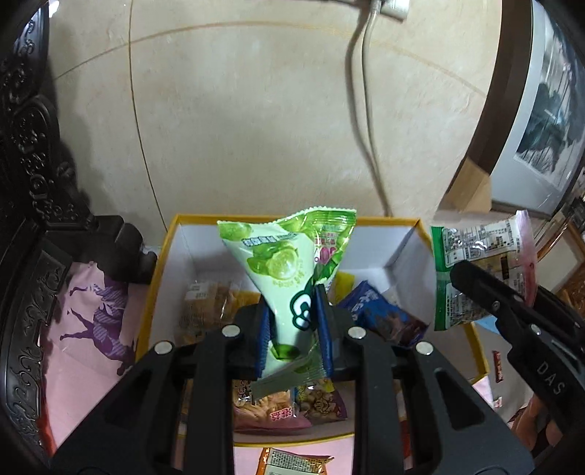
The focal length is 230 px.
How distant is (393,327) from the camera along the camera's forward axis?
0.21 metres

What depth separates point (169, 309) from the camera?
0.671 feet

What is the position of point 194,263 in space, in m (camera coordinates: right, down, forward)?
(-0.141, 0.045, 0.303)

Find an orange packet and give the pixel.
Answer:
[293,462]

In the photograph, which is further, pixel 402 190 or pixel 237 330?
pixel 402 190

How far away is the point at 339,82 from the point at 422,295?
291 millimetres

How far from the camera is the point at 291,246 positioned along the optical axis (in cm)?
11.4

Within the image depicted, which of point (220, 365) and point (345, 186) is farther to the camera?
point (345, 186)

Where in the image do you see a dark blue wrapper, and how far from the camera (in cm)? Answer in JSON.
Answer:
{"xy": [380, 314], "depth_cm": 22.3}

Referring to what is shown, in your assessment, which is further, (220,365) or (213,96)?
(213,96)

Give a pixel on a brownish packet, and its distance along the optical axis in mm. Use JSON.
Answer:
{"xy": [204, 310], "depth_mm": 229}

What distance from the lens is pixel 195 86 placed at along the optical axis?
0.19 metres

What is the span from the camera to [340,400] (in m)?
0.20

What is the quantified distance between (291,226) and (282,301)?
45mm

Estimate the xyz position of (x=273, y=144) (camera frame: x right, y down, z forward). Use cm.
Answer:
(-2.3, -10.5, 25.4)

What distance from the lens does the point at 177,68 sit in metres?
0.17

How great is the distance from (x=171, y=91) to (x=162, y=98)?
0.045 feet

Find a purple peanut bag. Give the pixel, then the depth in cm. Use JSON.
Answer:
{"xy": [321, 402], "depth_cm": 20.0}

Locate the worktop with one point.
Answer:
(92, 321)

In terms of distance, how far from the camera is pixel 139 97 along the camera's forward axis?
0.18 metres

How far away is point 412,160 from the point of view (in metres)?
0.28

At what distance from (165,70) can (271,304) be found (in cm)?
25.4
